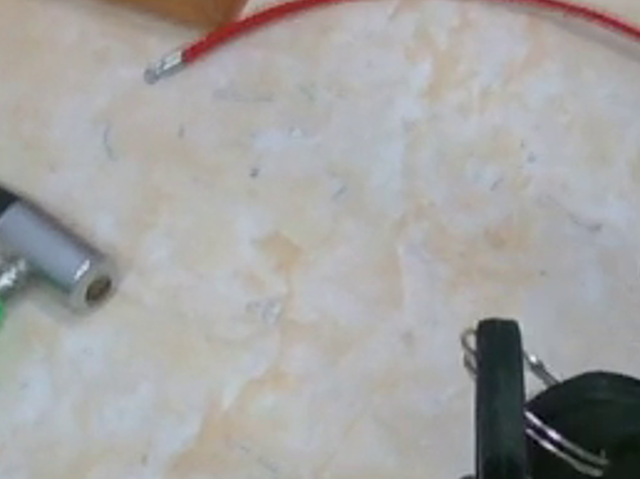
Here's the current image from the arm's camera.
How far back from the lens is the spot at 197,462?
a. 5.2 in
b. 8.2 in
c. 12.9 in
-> c. 12.9 in
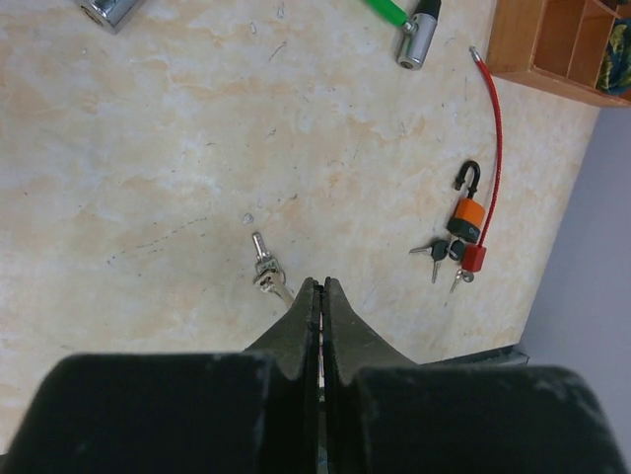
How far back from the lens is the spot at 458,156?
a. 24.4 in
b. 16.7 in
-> b. 16.7 in
